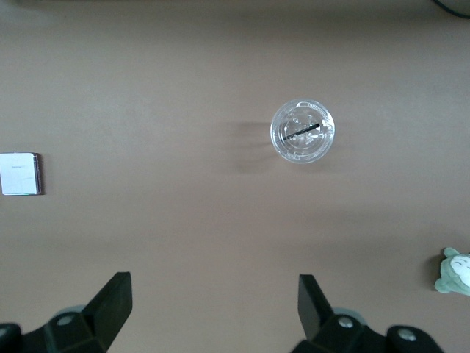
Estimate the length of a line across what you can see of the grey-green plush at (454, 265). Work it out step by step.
True size ≈ 8.4 cm
Edges: (451, 291), (456, 250)
Size in pixels = sqrt((456 - 451)^2 + (291 - 250)^2) = 41 px
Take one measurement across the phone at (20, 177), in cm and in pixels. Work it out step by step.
True size ≈ 8.5 cm
Edges: (20, 153), (20, 195)
Size in pixels = 195 - 153 = 42 px
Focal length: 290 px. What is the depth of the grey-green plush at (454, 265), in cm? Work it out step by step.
Depth = focal length * true size / size in pixels = 290 * 8.4 / 41 = 59.4 cm
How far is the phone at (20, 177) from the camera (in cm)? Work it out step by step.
Depth = focal length * true size / size in pixels = 290 * 8.5 / 42 = 58.7 cm
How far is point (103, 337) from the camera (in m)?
0.12
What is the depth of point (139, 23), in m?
0.56
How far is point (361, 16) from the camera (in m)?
0.55
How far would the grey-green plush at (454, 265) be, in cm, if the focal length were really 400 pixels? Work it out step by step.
Depth = focal length * true size / size in pixels = 400 * 8.4 / 41 = 82.0 cm
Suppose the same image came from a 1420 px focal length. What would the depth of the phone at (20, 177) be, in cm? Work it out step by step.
Depth = focal length * true size / size in pixels = 1420 * 8.5 / 42 = 287.4 cm
